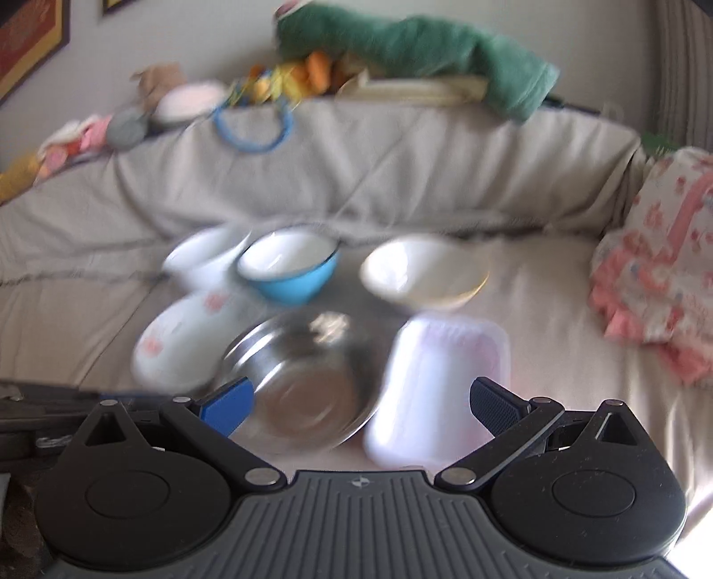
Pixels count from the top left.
Estimate the distance from the camera to the sofa backrest at (356, 165). Use mm. Leave out the unit. 611
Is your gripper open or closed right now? It's open.
Checking: how far is the steel bowl at (298, 383) from my camera right now, in mm? Leave out the unit. 368
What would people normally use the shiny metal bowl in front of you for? Holding or mixing food.
How long would a straight line from the green towel at (423, 49) to the pale rectangular tray at (436, 383) be, in mm? Leave out the unit. 526
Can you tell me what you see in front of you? I see several bowls and other dishes on a couch draped in a beige cover, with soft toys and a rolled green cloth along the top of its back and a pink-patterned cloth at the right.
how far away is the pale rectangular tray at (436, 383) from the camera in this shot
Use mm. Leave out the unit. 354
